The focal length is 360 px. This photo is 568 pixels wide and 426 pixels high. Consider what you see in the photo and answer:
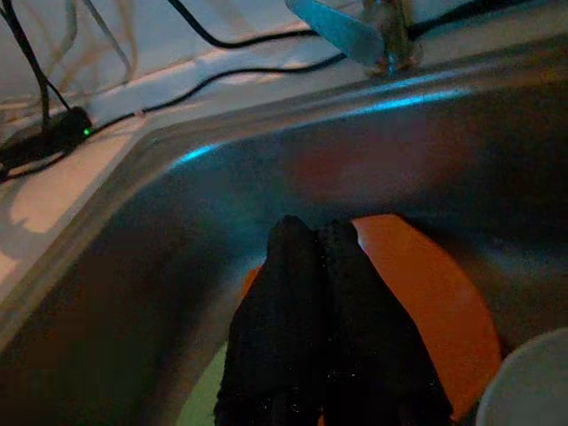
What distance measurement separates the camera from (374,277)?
0.232 feet

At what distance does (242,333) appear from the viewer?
63mm

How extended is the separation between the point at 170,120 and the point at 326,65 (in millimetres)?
184

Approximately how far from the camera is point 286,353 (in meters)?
0.06

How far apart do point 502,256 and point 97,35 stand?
18.67 inches

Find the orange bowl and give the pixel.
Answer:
[443,301]

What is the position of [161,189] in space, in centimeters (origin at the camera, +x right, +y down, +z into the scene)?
(-11.6, -1.9, 33.6)

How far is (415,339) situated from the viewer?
0.06m

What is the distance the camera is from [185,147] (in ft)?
1.10

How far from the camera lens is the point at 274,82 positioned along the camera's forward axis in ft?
1.14

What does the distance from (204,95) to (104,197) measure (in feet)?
0.52

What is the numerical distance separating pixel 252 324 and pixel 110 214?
0.29 metres

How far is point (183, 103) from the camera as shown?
0.41 m

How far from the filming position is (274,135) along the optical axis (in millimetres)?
304

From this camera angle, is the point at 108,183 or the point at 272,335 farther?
the point at 108,183

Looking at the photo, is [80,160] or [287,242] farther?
[80,160]

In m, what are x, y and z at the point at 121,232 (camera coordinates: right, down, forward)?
(-0.145, 0.020, 0.316)
